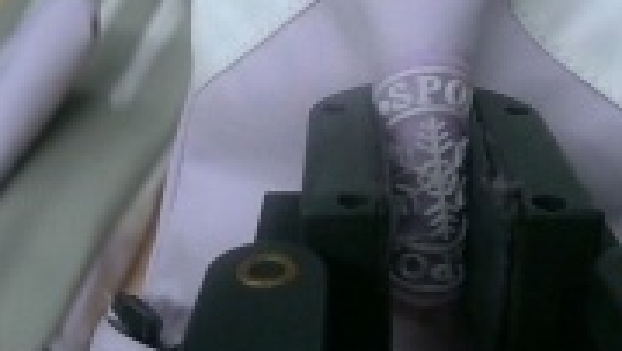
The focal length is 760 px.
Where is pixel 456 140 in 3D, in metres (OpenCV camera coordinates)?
(0.018, -0.004, 0.094)

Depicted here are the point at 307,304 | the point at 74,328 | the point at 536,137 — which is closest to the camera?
the point at 307,304

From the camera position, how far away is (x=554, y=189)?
0.077 metres

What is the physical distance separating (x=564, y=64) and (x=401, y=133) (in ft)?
0.124

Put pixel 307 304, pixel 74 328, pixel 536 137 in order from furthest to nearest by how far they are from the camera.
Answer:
pixel 74 328 → pixel 536 137 → pixel 307 304

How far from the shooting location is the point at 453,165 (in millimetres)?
93

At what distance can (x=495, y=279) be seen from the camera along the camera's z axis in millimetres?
80

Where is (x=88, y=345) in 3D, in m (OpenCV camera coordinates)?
(-0.066, 0.051, 0.234)

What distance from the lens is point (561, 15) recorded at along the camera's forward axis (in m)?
0.117

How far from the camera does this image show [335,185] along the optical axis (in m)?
0.081

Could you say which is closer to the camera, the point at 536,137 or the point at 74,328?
the point at 536,137

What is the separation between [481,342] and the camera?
8.5 centimetres

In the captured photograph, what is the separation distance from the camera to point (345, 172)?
0.083 metres

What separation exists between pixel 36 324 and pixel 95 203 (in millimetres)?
40

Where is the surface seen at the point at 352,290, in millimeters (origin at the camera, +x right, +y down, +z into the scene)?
(4, 12, 78)

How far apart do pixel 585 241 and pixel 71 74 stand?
20.4cm

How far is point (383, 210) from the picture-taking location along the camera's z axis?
0.077m

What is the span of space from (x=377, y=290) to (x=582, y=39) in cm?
6.3

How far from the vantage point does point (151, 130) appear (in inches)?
10.12

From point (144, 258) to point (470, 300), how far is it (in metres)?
0.182

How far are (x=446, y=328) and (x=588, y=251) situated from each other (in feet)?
0.081

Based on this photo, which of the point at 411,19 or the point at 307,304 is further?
the point at 411,19
